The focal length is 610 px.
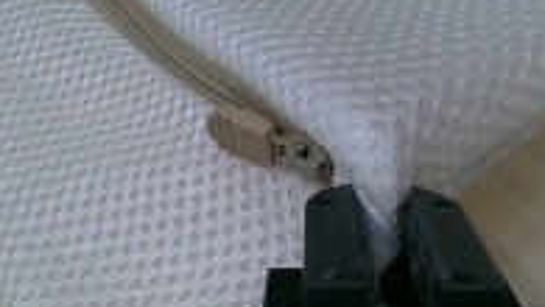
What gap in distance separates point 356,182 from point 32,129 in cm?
11.1

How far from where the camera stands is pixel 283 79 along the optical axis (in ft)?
0.39

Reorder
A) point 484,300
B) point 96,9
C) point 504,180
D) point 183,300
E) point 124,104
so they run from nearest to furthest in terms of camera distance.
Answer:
1. point 484,300
2. point 183,300
3. point 504,180
4. point 124,104
5. point 96,9

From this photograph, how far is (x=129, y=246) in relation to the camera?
0.450ft

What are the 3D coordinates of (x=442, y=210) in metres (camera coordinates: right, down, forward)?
(0.026, 0.009, 0.090)

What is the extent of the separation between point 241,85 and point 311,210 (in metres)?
0.06

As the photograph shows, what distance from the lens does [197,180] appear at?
141 mm

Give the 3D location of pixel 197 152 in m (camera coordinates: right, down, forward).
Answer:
(-0.018, 0.000, 0.146)

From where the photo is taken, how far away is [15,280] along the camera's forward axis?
0.15m

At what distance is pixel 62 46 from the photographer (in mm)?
186

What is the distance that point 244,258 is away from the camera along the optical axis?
12.6cm

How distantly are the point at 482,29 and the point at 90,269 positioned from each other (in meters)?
0.10

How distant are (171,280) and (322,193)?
48mm

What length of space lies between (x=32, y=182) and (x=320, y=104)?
9.3cm

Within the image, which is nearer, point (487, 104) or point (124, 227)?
point (487, 104)

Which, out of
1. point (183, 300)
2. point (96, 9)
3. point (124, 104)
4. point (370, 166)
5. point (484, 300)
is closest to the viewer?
point (484, 300)

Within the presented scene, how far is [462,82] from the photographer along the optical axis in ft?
0.37

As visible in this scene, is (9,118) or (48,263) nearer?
(48,263)

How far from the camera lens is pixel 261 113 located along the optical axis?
0.446 feet

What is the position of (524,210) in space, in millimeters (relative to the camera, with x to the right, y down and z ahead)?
(60, 14, 140)

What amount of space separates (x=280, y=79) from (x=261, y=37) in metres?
0.02

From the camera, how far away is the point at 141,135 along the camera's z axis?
15.9cm

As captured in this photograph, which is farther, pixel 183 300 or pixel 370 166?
pixel 183 300
